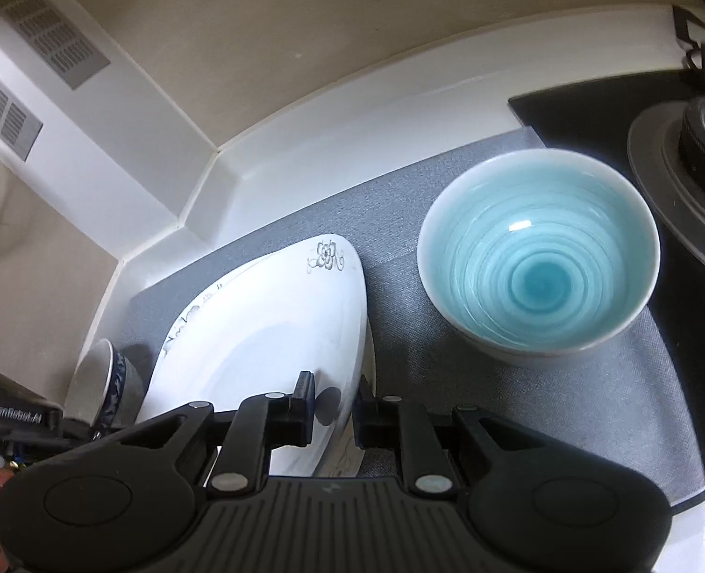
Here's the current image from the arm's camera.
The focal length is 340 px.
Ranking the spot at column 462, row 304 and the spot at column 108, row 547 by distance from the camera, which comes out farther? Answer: The spot at column 462, row 304
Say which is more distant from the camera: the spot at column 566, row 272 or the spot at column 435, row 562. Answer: The spot at column 566, row 272
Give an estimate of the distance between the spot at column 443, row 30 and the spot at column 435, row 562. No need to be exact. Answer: 0.43 m
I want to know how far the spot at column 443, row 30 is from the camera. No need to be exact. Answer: 0.31 m
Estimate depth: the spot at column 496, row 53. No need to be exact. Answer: 0.31 m
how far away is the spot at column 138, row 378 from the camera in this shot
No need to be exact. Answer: 0.29 m
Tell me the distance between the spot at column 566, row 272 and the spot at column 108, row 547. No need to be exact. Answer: 0.22 m
